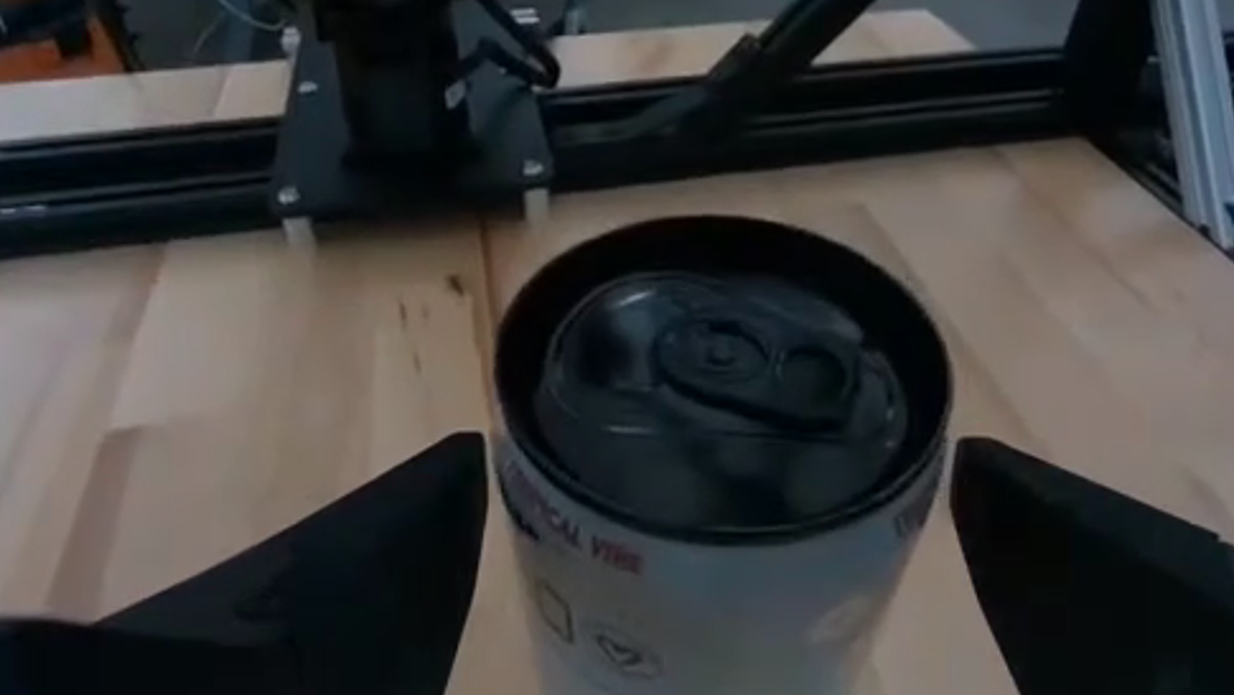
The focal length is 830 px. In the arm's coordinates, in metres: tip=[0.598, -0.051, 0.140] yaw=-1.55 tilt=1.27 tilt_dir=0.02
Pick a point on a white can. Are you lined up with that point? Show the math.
White can: pixel (723, 507)
Going straight down, the gripper lands at: (743, 483)
Error right in the picture ≈ -0.003 m
Error up in the picture ≈ -0.019 m
Picture right, in the arm's axes = (cos(yaw), sin(yaw)) = (cos(-1.55), sin(-1.55)) = (0.021, -1.000)
Picture up, in the arm's axes = (-sin(yaw), cos(yaw)) = (1.000, 0.021)
Move = error right × picture right + error up × picture up = -0.003 × (0.021, -1.000) + (-0.019) × (1.000, 0.021) = (-0.019, 0.003) m
New position = tip + move = (0.598, -0.051) + (-0.019, 0.003) = (0.579, -0.048) m
Distance to move = √((-0.019)² + 0.003²) = 0.019 m
Lined up (within 0.02 m)? 0.019 < 0.02, so yes
